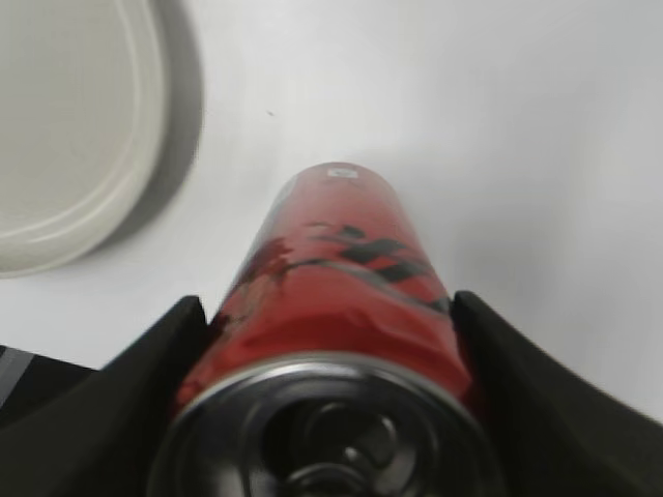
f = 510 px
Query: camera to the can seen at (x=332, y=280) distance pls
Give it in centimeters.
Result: 9.2 cm
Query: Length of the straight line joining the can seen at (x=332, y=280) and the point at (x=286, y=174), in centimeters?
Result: 18.1 cm
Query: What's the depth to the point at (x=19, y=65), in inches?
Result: 10.0 in
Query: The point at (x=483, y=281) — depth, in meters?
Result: 0.274 m
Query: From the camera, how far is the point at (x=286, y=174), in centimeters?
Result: 26.7 cm
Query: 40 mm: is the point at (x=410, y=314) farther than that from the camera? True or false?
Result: True
